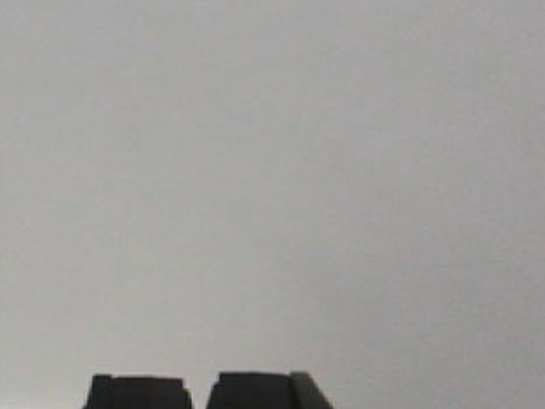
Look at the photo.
Prompt: Less than 30 centimeters between the lens and the point at [272, 63]? Return JSON.
Response: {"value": false}

Prompt: What distance separates the point at [67, 291] from the point at [194, 84]? Give it in centimetres. Return JSON.
Response: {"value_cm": 21.1}

Prompt: Depth of the point at [67, 291] from the viewer? Give it in centimetres. Return JSON.
Response: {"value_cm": 72.7}

Prompt: Could you estimate how far the point at [319, 140] is from the camera? Give it in centimetres. Return JSON.
Response: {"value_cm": 67.4}

Prompt: If I'm looking through this camera, how far away is the point at [524, 7]? Give it in centimetres. Return JSON.
Response: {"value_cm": 63.8}

Prompt: From where this photo was taken, how far away is the point at [314, 232]? Give it in centimetres. Return JSON.
Response: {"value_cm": 68.7}

